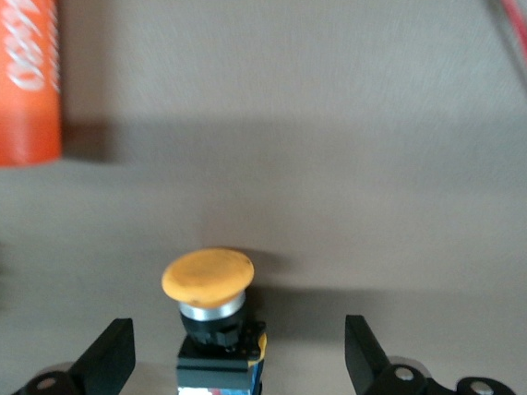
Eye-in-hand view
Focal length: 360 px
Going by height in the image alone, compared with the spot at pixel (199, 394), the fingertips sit higher.
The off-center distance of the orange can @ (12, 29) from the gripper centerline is 8 centimetres left.
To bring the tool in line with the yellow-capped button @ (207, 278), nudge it left.
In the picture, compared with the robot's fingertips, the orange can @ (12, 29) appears higher.
